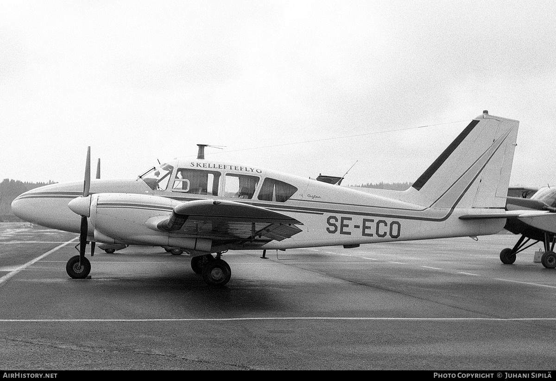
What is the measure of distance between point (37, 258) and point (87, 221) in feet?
23.5

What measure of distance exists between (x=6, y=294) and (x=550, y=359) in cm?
856

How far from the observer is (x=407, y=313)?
8.33m

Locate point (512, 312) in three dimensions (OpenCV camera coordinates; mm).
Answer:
(3866, 2011, 8609)

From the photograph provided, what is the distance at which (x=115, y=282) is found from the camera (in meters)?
11.3

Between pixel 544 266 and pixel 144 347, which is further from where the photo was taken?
pixel 544 266

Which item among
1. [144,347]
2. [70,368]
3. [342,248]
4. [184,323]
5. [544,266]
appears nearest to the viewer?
[70,368]

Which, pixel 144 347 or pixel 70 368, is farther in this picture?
pixel 144 347

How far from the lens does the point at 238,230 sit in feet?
34.8

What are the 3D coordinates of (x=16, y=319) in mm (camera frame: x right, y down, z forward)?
(-3561, 1754, 7102)

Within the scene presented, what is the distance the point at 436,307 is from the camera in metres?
8.91

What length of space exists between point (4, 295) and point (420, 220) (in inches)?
361

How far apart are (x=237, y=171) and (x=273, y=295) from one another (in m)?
3.17

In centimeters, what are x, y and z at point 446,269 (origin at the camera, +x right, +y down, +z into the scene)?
(507, 238, 1570)

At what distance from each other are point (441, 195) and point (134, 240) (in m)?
7.65

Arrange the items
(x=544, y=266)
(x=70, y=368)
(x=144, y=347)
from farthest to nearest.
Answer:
(x=544, y=266) > (x=144, y=347) > (x=70, y=368)

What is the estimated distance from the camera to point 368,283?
39.7 ft

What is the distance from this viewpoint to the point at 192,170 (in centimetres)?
1164

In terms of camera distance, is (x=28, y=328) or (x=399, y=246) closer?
(x=28, y=328)

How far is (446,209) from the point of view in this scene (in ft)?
43.6

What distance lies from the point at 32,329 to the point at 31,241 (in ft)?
72.4

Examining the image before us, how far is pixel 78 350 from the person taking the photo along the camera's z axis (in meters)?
5.51

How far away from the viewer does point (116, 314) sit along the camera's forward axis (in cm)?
764
